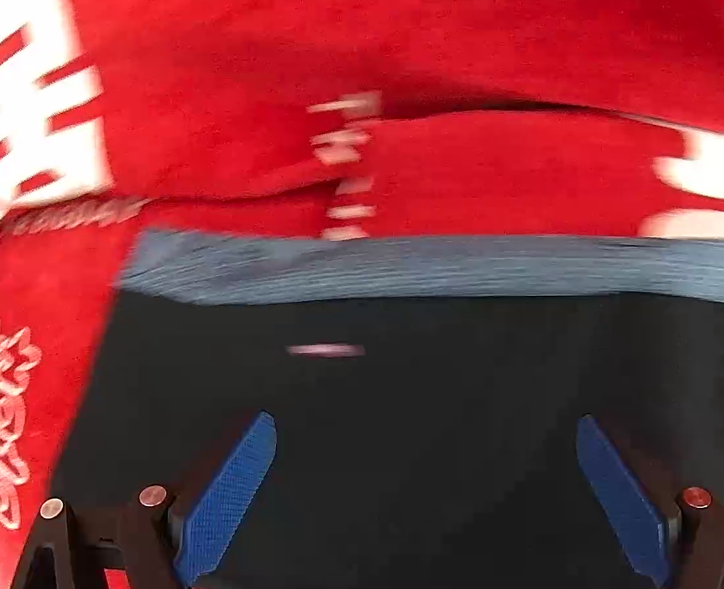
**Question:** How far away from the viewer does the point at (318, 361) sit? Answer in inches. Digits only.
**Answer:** 7.5

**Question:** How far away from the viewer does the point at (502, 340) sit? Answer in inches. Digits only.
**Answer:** 6.7

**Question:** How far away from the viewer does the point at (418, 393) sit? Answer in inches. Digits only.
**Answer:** 6.9

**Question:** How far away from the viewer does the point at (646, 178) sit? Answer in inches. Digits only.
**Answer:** 7.7

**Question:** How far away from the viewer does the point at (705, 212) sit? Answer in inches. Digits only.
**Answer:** 7.0

